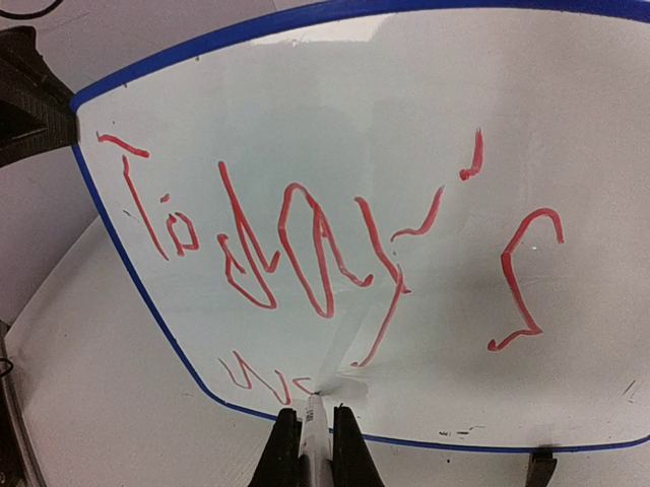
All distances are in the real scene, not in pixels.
### Straight-line distance, the spot at (261, 271) to the spot at (462, 472)?
0.175 m.

### I want to know how far the spot at (264, 246) is from the camera.
0.125 m.

### closer one? the spot at (462, 472) / the spot at (520, 60)
The spot at (520, 60).

### For this image, determine the depth of the spot at (261, 271).
0.133 m.

### Which one is closer to the lens, the spot at (564, 237) or the spot at (575, 96), in this image?
The spot at (575, 96).

